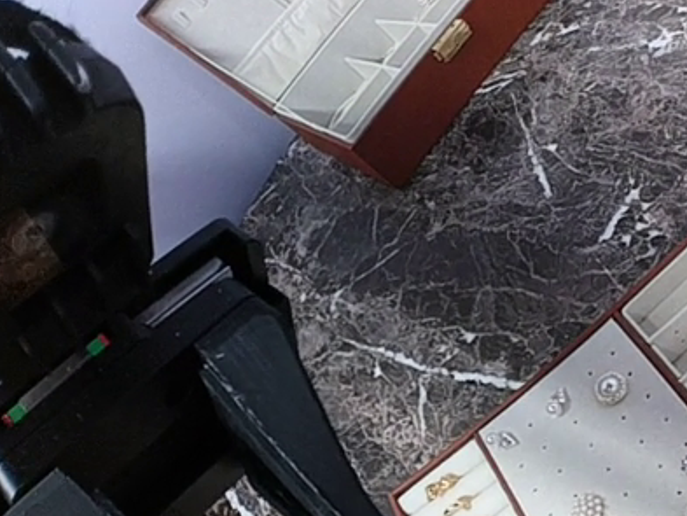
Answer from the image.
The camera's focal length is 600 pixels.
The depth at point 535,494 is 24 cm.
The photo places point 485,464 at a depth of 27 cm.
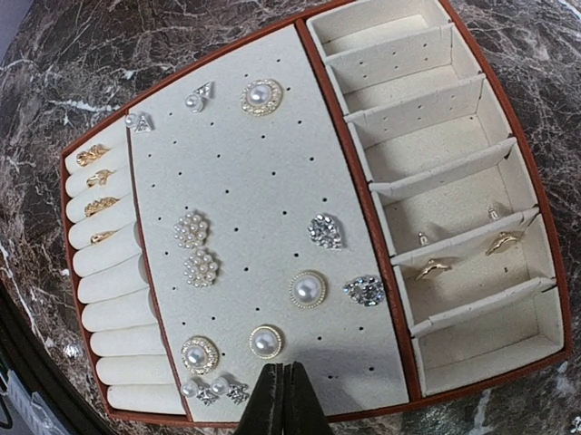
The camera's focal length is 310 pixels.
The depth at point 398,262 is 9 cm.
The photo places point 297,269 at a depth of 10 cm.
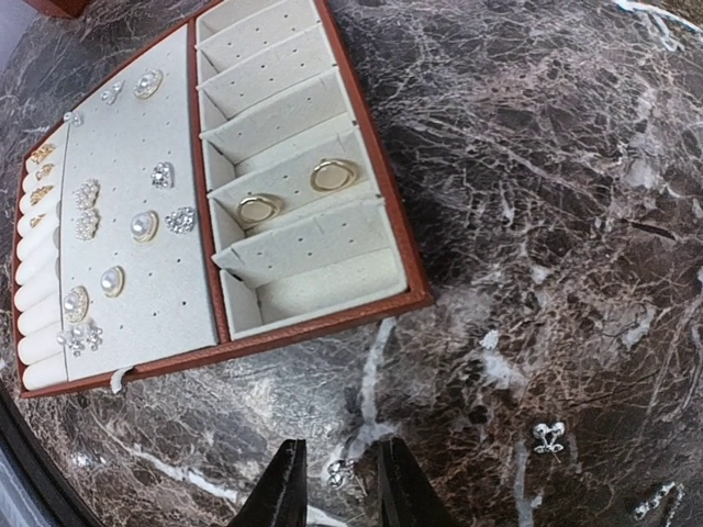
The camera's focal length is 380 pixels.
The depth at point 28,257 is 16 cm.
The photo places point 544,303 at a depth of 10 cm.
